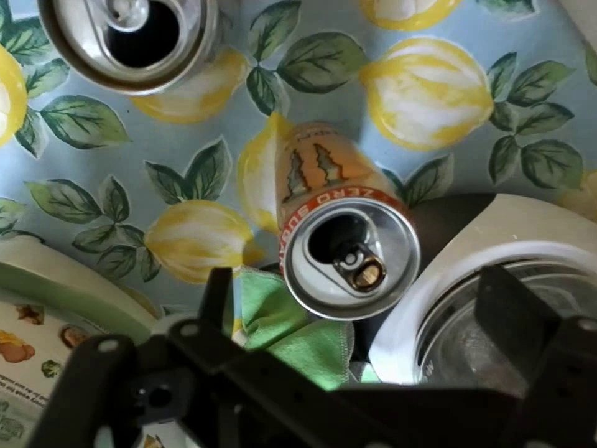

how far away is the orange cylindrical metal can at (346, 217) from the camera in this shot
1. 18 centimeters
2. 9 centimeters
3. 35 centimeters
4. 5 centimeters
1.
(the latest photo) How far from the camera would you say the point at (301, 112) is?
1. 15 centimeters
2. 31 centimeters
2.
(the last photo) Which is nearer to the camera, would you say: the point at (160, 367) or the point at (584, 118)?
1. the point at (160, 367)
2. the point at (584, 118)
1.
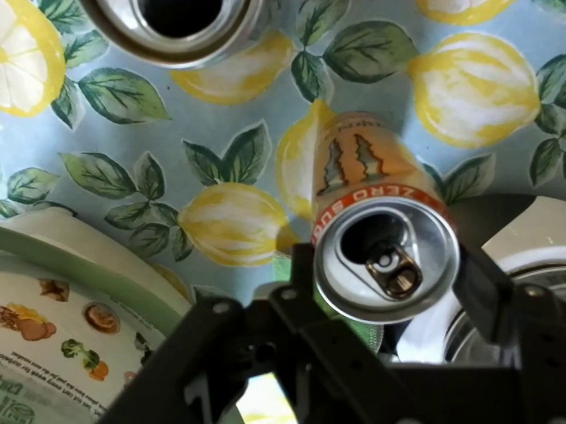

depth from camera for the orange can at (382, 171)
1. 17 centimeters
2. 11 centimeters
1.
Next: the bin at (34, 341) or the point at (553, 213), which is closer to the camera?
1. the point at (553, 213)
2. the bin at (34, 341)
2.
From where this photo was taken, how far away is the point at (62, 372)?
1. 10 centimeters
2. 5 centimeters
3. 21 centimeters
3.
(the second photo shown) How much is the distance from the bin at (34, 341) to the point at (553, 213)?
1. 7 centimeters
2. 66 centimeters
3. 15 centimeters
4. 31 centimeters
4.
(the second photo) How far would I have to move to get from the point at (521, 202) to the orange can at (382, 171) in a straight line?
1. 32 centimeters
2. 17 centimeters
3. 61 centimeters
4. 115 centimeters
2.
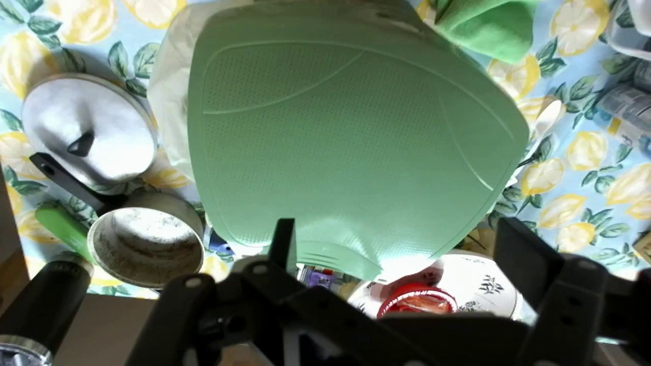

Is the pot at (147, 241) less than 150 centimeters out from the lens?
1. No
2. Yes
2.
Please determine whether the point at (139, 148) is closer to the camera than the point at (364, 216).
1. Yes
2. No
2.
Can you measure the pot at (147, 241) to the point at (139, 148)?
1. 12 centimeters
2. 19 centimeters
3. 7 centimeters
2.
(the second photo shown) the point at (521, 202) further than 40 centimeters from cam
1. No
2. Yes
1.
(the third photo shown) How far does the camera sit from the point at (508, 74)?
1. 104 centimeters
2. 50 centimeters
2.
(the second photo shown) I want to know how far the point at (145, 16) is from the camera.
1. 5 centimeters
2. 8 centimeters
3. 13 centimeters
3.
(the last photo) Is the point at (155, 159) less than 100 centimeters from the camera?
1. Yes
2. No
1.
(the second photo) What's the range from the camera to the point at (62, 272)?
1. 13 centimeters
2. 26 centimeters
2.
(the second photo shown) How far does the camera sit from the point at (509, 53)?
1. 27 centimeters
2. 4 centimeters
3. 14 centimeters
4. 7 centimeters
1.
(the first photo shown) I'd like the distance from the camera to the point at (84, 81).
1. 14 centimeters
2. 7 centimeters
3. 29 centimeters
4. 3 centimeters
3.
